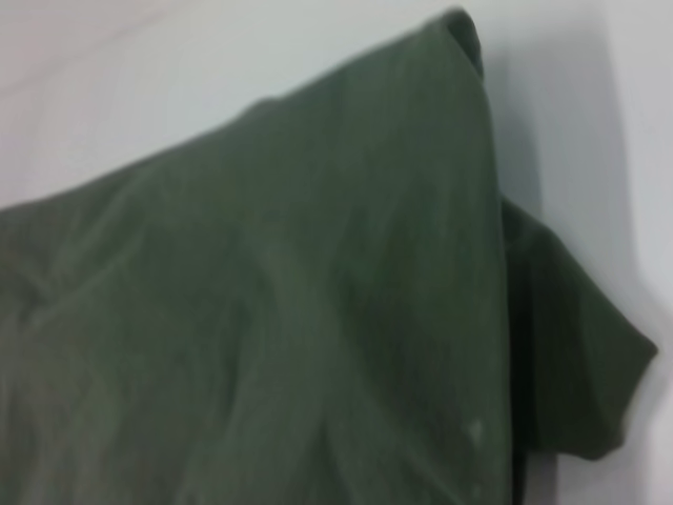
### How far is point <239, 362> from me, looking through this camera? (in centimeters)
27.3 cm

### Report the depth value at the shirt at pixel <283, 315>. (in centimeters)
25.9 cm

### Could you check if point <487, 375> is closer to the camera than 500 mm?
Yes

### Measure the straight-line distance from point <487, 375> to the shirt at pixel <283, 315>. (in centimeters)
9.1 cm

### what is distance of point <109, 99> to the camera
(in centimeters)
42.4 cm

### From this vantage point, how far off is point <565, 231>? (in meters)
0.222 m

